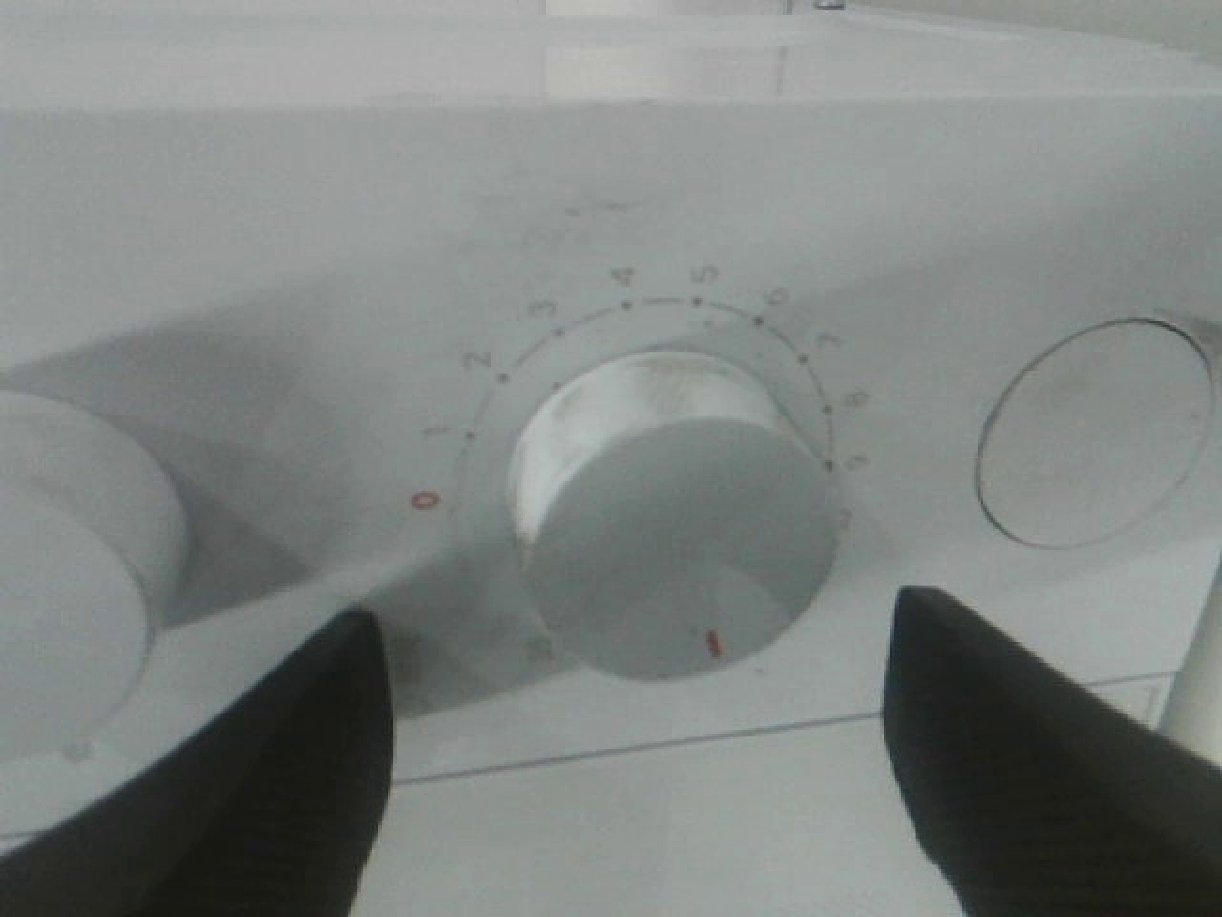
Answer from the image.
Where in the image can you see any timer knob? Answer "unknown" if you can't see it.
(678, 518)

